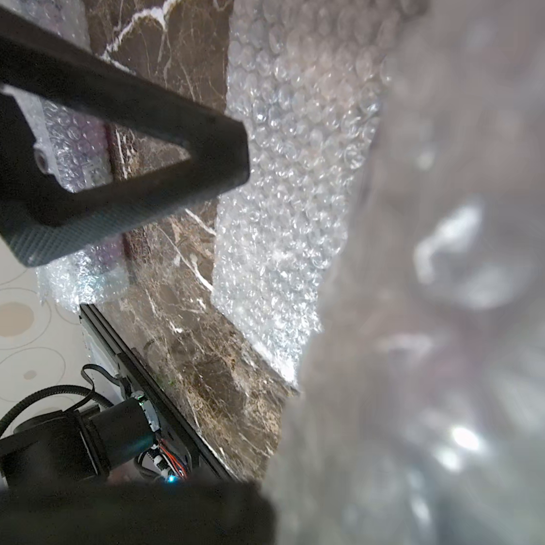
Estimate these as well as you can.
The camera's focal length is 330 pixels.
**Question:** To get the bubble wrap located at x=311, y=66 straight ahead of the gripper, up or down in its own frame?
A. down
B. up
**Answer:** B.

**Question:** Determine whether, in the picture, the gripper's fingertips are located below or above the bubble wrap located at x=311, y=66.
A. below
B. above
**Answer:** A.

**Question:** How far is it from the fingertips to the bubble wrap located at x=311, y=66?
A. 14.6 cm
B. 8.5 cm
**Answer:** A.

